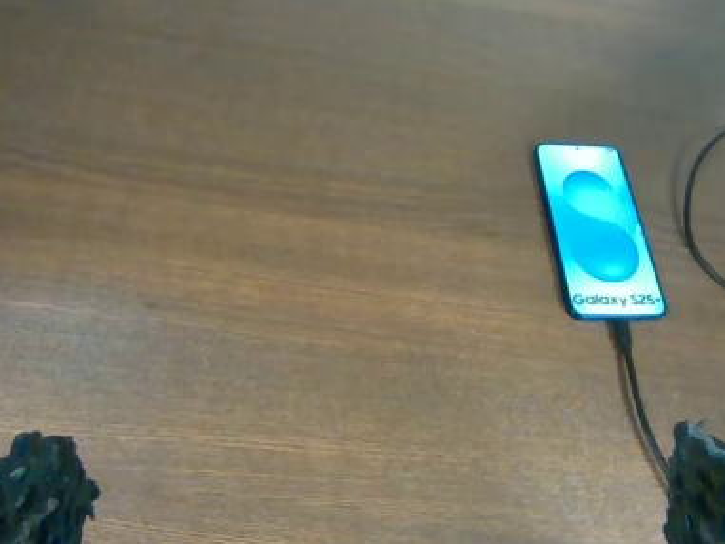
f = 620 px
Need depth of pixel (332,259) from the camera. 0.438 m.
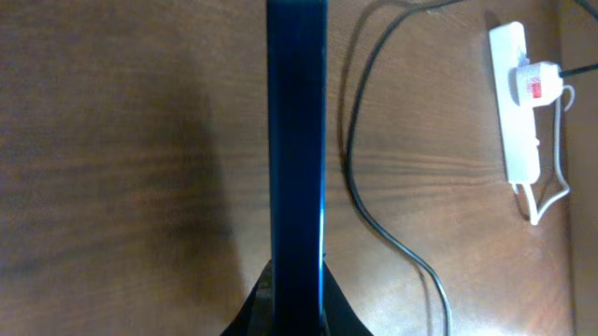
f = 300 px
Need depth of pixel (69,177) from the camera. 0.107 m.
